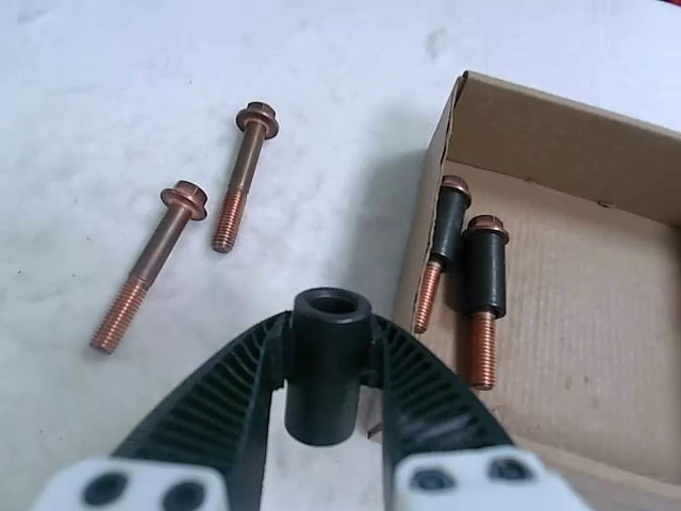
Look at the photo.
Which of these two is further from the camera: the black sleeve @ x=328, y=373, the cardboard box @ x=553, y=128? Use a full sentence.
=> Measured from the camera, the farther of the black sleeve @ x=328, y=373 and the cardboard box @ x=553, y=128 is the cardboard box.
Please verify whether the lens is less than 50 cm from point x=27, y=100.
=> Yes
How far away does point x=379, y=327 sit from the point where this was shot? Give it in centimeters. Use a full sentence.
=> The estimated depth of point x=379, y=327 from the camera is 12.4 cm.
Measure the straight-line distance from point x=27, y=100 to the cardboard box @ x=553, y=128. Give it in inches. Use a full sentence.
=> A string stretched from point x=27, y=100 to the cardboard box @ x=553, y=128 would measure 9.8 in.
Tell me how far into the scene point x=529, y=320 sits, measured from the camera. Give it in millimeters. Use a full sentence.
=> The estimated depth of point x=529, y=320 from the camera is 215 mm.
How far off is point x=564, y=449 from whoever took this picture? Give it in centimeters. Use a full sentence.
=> In this image, the depth of point x=564, y=449 is roughly 19.0 cm.
